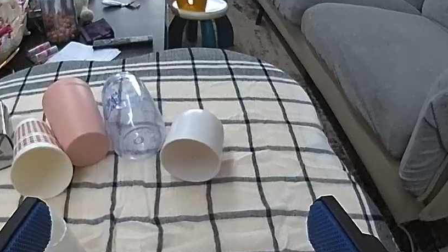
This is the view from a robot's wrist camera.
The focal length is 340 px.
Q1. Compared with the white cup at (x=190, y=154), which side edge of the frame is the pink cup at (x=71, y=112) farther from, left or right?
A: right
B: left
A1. A

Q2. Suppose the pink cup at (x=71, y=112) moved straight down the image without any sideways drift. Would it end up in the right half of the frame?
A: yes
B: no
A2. B

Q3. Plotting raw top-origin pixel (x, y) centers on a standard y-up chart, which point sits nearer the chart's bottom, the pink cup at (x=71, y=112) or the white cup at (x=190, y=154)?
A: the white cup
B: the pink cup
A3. B

